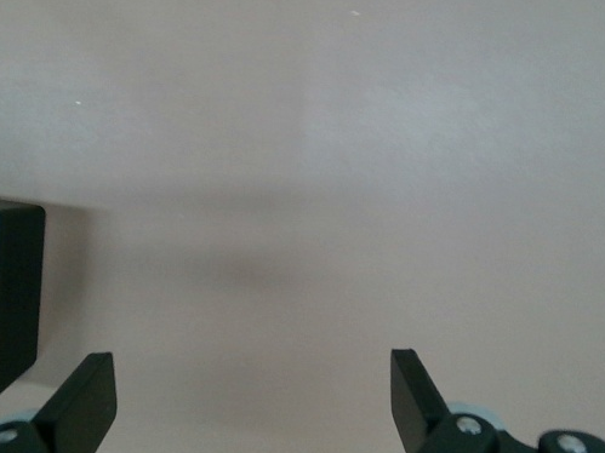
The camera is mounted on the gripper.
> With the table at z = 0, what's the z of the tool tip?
41.2 centimetres
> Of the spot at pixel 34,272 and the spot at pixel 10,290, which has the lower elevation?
the spot at pixel 34,272
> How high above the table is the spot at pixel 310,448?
0.0 centimetres
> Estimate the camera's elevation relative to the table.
56.8 centimetres
